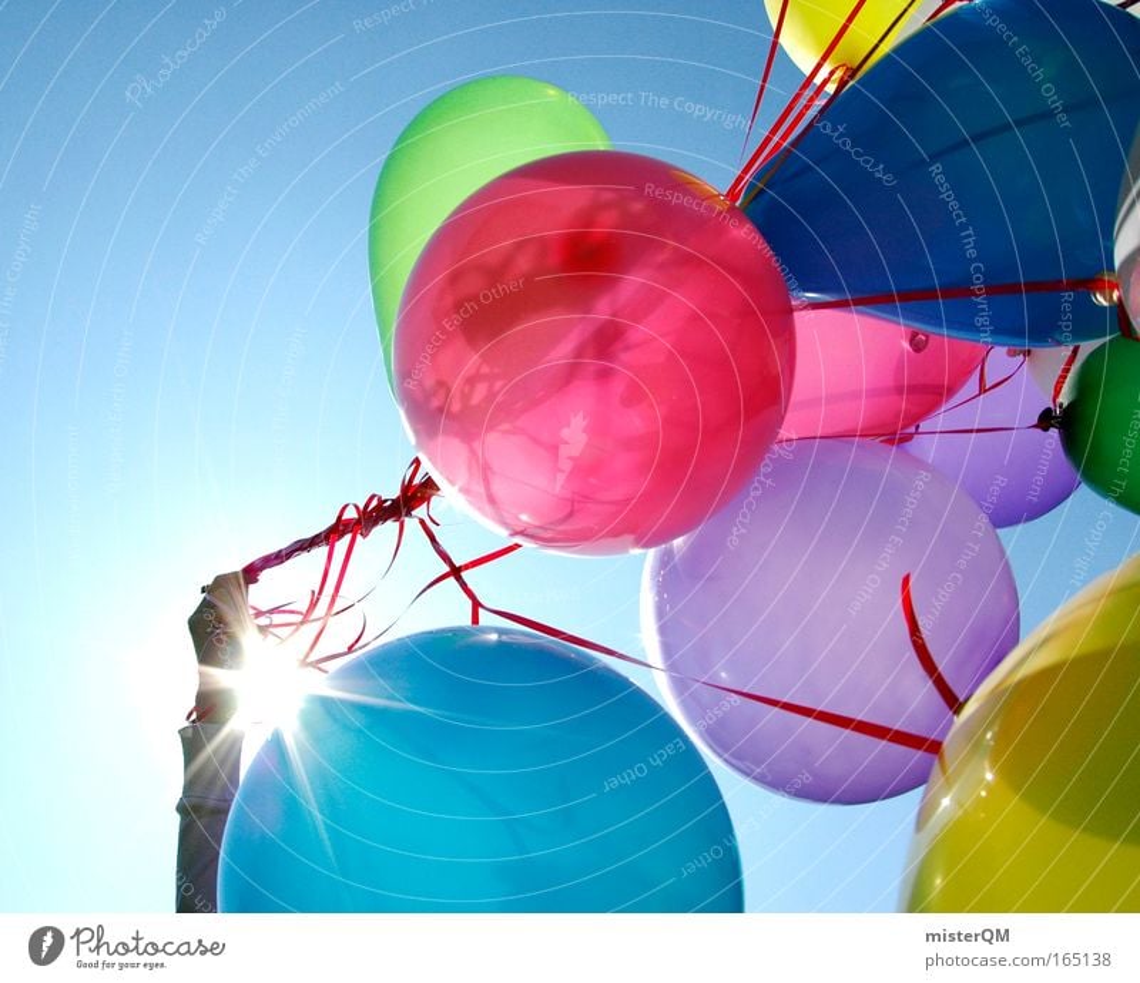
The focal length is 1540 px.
Prompt: Camera-to-balloon located at (480, 789) range?
Response: Roughly 90.0 cm.

Prompt: Are the camera and the purple balloon located at (831, 617) more than 51 cm apart?
Response: Yes.

Prompt: Is it the magenta balloon located at (594, 354) or the green balloon located at (462, 167) that's closer to the camera?
Response: The magenta balloon.

